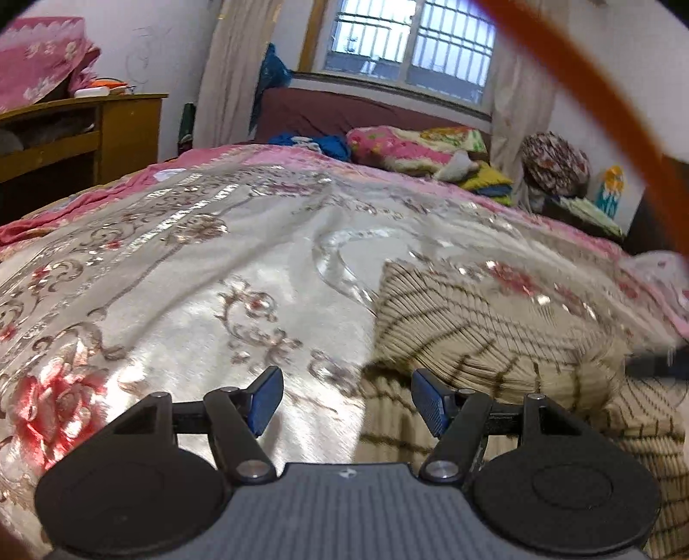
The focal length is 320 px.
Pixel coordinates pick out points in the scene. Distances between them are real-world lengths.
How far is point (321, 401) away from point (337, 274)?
16.5cm

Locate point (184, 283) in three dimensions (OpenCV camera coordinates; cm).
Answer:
(-14.9, -1.5, 26.7)

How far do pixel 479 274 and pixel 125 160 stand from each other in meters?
1.246

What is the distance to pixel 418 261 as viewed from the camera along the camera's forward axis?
0.411 m

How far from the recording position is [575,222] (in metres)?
1.344

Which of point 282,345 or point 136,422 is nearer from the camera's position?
point 136,422

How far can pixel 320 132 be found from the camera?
6.132 feet

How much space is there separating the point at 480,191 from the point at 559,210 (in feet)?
1.626

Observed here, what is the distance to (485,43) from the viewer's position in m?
1.677

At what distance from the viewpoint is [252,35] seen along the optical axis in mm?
1531

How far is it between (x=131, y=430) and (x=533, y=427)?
0.111m

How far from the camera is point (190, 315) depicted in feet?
0.753

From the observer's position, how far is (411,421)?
168 mm

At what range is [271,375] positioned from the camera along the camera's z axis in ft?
0.416

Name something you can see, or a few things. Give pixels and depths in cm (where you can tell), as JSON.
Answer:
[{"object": "shiny floral bedspread", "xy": [181, 276], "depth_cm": 27.6}, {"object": "garment", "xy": [487, 340]}]

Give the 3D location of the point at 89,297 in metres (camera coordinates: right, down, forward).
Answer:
(-0.234, -0.001, 0.222)

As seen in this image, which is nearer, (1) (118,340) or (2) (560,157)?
(1) (118,340)

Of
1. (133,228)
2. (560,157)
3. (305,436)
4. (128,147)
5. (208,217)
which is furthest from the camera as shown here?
(560,157)
